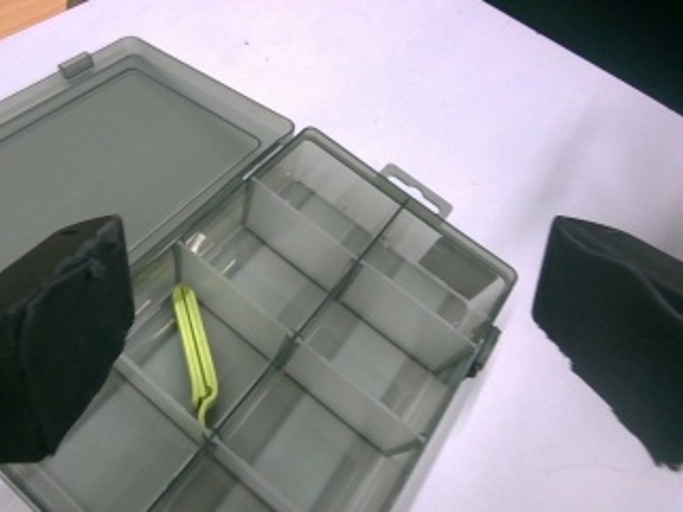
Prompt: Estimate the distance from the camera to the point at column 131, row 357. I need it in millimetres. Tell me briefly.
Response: 201 mm.

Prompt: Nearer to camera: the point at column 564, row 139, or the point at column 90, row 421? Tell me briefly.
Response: It's the point at column 90, row 421.

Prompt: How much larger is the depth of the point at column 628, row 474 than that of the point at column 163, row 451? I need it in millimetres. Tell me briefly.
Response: Depth difference is 56 mm.

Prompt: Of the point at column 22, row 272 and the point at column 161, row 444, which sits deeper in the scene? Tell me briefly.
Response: That's the point at column 161, row 444.

